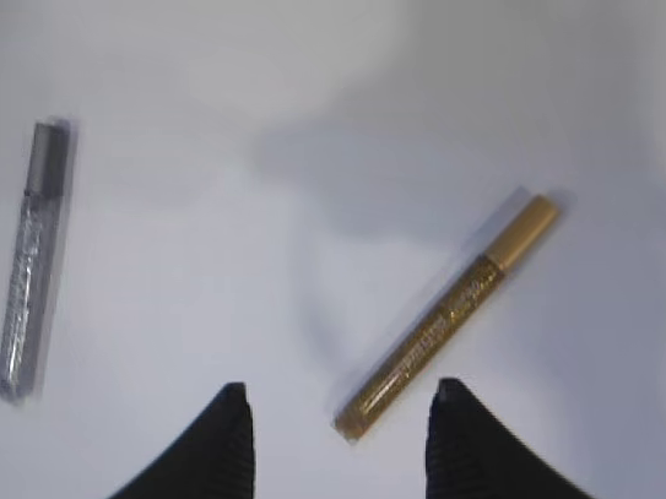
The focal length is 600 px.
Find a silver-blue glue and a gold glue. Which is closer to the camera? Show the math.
Silver-blue glue: pixel (30, 260), depth ≈ 27.9 cm
Gold glue: pixel (449, 318), depth ≈ 24.8 cm
Comparison: 24.8 < 27.9
Answer: gold glue
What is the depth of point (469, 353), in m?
0.258
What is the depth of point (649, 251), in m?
0.243
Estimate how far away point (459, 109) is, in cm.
25.1
